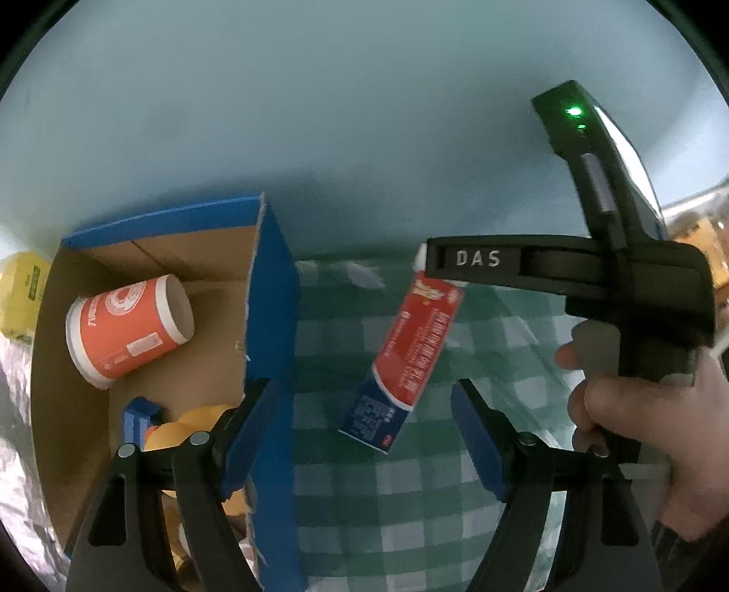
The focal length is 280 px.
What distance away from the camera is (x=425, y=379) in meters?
0.20

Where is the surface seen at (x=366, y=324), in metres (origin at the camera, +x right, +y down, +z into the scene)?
(0.002, 0.014, 0.237)

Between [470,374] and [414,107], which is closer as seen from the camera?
[414,107]

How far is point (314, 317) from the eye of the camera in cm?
24.2

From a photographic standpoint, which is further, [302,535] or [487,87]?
[302,535]

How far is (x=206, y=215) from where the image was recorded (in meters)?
0.15

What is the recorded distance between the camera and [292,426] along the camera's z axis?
0.21 m

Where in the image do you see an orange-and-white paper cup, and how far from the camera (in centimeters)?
[130, 328], 15.3 centimeters

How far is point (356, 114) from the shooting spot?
11.4cm

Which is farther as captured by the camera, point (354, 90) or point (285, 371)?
point (285, 371)

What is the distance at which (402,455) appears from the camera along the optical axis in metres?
0.20

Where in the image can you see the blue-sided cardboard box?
[273,318]

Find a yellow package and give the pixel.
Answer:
[20,296]

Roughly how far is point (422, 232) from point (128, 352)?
0.25 m

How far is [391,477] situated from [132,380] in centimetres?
25.3

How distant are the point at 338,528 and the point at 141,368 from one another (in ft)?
0.76

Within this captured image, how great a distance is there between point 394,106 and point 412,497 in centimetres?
26.9

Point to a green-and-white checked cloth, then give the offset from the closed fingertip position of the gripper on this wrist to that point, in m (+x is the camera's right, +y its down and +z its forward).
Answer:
(410, 501), offset (0.039, 0.126, 0.060)

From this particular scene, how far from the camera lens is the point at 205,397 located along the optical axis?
202mm

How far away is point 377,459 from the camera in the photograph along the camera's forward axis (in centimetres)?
20.5

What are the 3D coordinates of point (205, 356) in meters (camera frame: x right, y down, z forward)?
(-0.136, 0.042, 0.212)
